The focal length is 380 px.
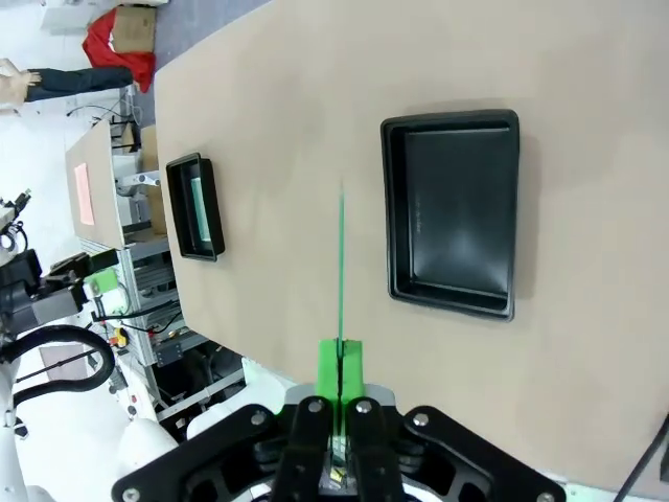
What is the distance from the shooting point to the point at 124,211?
2614 mm

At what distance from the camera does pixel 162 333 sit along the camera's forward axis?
1.891 meters

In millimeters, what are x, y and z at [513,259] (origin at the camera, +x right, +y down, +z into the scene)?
(162, -1, 312)

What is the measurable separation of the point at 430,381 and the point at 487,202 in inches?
8.90

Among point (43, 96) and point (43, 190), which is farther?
point (43, 190)

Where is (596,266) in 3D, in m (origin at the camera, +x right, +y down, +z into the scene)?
(0.238, 0.005, 0.282)

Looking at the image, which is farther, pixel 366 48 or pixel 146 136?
pixel 146 136

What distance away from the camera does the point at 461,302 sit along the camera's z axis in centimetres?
35.6

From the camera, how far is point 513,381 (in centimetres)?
35.8

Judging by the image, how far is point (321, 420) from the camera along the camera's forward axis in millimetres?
98

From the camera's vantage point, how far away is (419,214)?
1.275 feet

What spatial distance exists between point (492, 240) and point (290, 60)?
345 millimetres

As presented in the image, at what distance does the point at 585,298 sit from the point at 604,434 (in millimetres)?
160

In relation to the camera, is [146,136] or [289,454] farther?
[146,136]

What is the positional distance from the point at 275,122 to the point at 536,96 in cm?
34.3

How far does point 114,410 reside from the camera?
8.847 feet

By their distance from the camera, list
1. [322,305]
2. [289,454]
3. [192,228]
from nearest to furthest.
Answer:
[289,454] < [322,305] < [192,228]

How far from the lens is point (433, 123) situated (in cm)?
33.0

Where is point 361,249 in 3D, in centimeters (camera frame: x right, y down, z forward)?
(3.2, -1.4, 45.2)

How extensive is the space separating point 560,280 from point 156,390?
2858 mm

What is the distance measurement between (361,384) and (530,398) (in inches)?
12.70

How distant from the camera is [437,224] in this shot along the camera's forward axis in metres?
0.378

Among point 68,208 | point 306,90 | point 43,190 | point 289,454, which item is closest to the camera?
point 289,454
